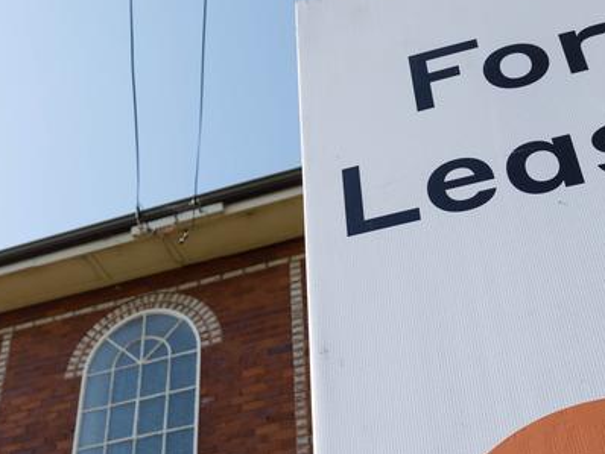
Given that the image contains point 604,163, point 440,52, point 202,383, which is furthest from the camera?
point 202,383

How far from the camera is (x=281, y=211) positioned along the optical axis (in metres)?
8.75

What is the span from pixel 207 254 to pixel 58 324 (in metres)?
1.65

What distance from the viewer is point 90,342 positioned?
9.30m

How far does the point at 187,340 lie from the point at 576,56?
20.8 ft

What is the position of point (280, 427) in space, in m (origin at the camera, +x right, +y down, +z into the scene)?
(-0.17, 1.64, 7.98)

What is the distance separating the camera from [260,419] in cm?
809

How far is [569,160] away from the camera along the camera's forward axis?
2.85m

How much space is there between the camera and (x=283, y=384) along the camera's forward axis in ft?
26.9

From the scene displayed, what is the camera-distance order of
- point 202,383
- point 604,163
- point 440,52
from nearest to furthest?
point 604,163
point 440,52
point 202,383

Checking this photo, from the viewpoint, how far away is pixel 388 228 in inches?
114

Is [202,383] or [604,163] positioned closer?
[604,163]

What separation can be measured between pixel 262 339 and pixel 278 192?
1310 mm

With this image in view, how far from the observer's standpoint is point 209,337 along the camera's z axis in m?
8.76

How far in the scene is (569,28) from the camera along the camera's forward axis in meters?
3.18

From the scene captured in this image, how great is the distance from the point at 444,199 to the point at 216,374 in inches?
232

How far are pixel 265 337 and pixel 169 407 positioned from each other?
1021 mm

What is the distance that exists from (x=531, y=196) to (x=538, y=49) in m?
0.65

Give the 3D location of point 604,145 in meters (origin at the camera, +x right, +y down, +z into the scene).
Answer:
(0.91, -0.25, 2.82)

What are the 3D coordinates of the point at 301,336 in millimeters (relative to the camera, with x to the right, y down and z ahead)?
(-2, 943, 8385)

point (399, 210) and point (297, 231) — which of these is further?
point (297, 231)

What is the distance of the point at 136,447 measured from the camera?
848cm

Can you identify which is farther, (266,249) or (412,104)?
(266,249)
